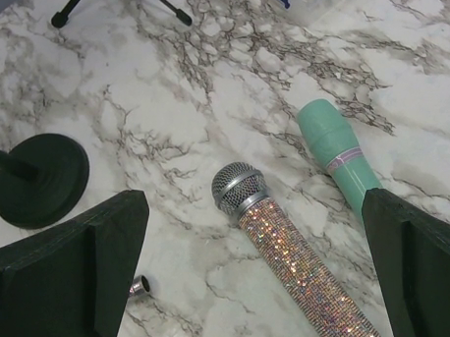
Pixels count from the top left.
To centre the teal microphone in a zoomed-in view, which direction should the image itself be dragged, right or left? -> left
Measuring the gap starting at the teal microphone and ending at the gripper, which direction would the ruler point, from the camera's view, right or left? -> left
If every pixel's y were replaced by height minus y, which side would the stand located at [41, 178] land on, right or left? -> left
